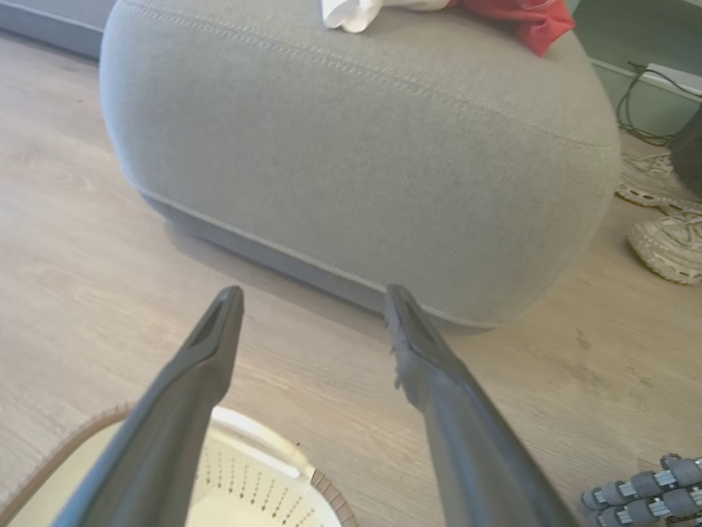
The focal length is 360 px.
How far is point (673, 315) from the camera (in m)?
0.682
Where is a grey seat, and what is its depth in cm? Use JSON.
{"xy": [357, 161], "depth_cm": 35.2}
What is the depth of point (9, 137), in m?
0.712
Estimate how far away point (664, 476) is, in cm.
30.0
